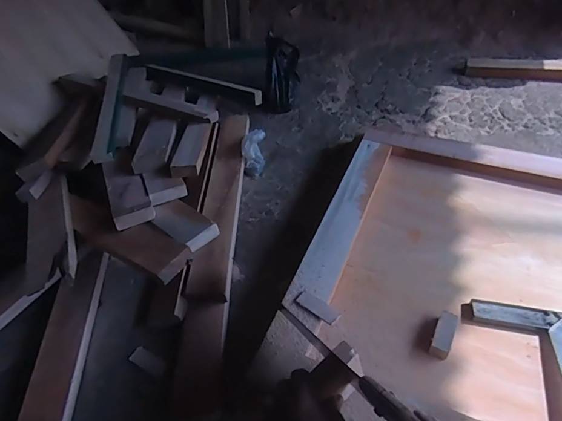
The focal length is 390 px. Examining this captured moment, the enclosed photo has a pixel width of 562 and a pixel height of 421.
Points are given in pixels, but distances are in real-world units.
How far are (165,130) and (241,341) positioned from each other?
1.959 feet

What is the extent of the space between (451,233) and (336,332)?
348 millimetres

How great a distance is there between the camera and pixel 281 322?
67.4 centimetres

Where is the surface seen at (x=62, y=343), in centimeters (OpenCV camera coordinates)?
(-41.9, 25.6, 74.2)

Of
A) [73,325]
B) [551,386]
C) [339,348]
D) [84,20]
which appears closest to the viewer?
[339,348]

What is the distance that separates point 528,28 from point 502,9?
0.403 ft

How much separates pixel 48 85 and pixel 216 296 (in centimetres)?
107.4

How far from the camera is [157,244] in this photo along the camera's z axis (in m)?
0.737

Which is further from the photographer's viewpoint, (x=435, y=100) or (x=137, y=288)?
(x=435, y=100)

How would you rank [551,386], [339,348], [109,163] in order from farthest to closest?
[109,163], [551,386], [339,348]

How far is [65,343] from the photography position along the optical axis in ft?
2.442

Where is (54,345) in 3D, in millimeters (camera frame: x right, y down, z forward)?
(-432, 258, 738)

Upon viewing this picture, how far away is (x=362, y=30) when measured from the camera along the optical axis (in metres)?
1.658

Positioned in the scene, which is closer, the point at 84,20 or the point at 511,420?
the point at 511,420

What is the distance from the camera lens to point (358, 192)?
2.901 ft

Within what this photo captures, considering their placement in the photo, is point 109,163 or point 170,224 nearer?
point 170,224

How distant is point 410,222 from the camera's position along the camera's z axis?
86.3 cm

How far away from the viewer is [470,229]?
0.831 meters

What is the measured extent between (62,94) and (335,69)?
0.975m

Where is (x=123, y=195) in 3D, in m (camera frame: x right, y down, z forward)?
(-0.338, -0.033, 0.828)

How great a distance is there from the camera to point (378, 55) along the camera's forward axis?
1495 millimetres

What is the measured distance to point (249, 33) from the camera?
66.80 inches

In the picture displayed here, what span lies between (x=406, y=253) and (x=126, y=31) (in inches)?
61.55
